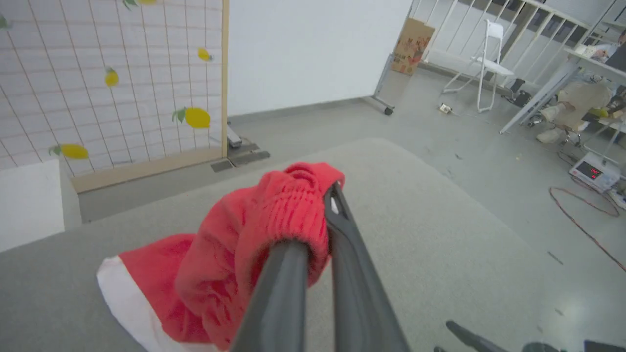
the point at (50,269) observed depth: 9.3 in
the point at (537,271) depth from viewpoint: 16.8 in
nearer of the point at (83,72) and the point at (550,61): The point at (83,72)
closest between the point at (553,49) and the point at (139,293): The point at (139,293)
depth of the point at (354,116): 54.2 in
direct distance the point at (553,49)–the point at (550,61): 4.3 in
